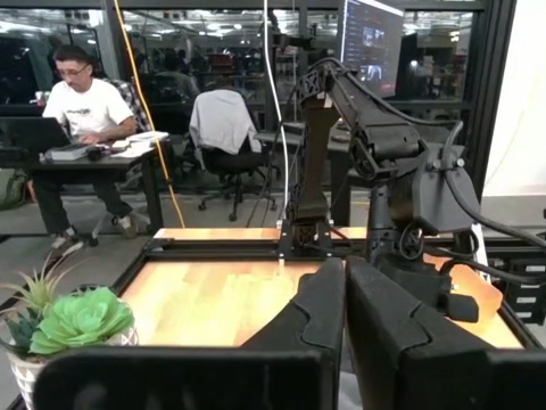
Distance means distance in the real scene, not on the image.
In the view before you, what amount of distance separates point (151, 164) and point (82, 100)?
70.7cm

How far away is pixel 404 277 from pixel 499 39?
3633 mm

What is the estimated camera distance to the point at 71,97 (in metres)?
2.563

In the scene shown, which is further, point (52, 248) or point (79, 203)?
point (79, 203)

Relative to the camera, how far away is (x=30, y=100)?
12.503ft

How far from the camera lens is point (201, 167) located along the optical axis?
3.804 meters

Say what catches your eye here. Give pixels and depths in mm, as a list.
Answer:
- person (82, 108): 2559 mm

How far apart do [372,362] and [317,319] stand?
0.66 inches

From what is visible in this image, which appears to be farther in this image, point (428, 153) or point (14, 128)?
point (14, 128)

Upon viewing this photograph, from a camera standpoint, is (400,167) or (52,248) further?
(52,248)

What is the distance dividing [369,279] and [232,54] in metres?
3.755

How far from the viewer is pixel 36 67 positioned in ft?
12.359

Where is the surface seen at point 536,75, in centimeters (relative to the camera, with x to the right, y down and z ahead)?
(241.5, -118.8, 313.2)

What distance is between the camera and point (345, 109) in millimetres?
469

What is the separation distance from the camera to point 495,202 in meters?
3.463

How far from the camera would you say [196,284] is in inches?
30.87

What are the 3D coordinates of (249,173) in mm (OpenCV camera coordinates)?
(-204, -287, 3454)

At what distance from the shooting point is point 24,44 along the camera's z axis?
12.169 feet
